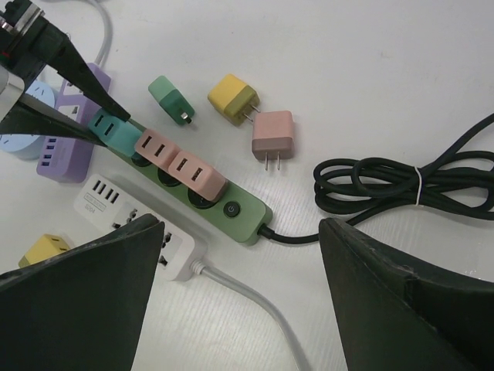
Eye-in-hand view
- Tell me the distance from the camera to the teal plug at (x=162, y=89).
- 34.1 cm
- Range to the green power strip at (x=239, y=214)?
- 28.8 cm
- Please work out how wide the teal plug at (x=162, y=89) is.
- 2.6 cm
